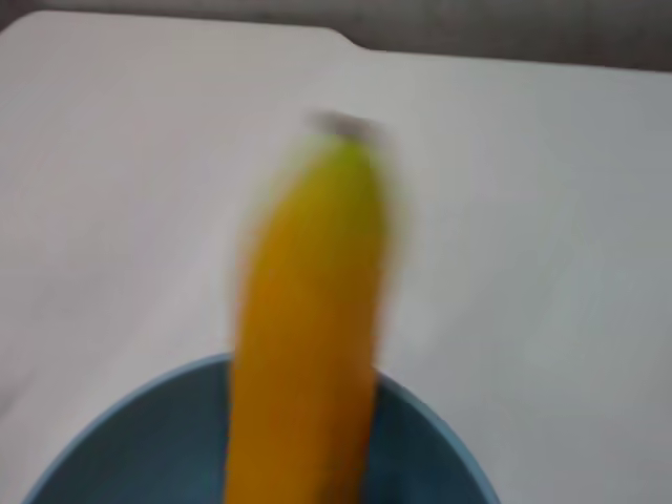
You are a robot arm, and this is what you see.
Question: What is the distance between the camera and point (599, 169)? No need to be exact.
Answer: 362 mm

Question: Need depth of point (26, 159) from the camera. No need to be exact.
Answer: 524 mm

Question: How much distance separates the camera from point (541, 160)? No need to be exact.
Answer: 378 mm

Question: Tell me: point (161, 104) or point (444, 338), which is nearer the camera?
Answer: point (444, 338)

